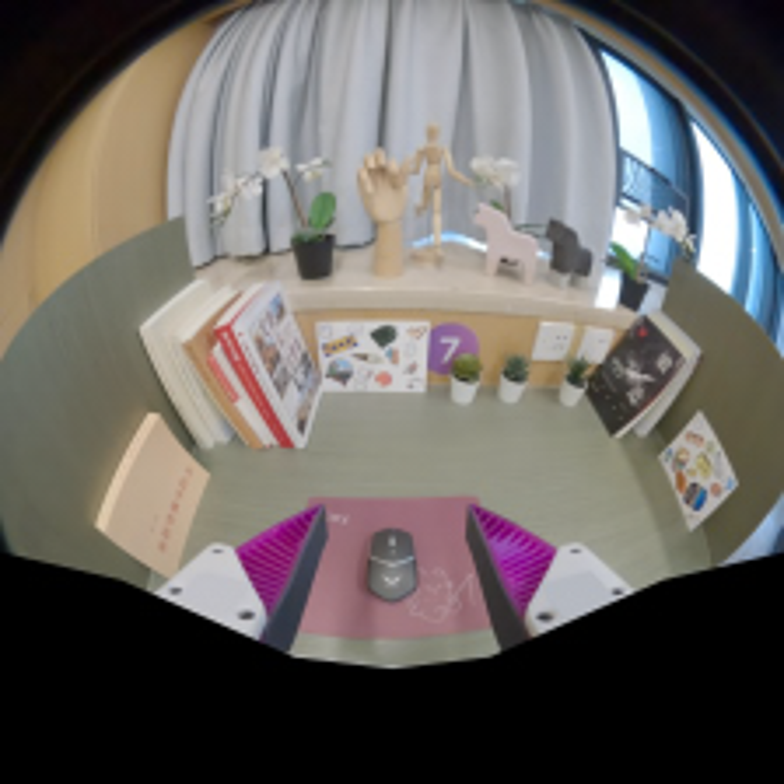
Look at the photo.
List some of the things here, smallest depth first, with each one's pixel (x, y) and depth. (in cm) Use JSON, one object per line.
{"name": "maroon mouse pad", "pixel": [449, 600], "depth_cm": 32.0}
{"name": "black computer mouse", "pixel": [393, 558], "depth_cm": 33.4}
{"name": "white orchid plant", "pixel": [271, 162], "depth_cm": 36.0}
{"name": "red book", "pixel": [225, 327], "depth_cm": 36.1}
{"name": "beige book", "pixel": [197, 341], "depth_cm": 37.1}
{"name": "wooden hand model", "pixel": [383, 187], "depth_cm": 45.2}
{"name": "wooden mannequin figure", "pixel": [432, 152], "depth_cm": 48.1}
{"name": "black book", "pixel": [642, 362], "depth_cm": 49.2}
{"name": "white orchid plant", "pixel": [488, 169], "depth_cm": 49.3}
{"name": "white horse figurine", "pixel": [519, 250], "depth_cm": 53.3}
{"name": "small potted plant", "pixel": [572, 386], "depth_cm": 57.0}
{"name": "small potted plant", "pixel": [467, 369], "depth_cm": 57.7}
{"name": "small potted plant", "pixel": [512, 376], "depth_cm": 58.5}
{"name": "white sticker sheet", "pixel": [351, 355], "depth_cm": 59.2}

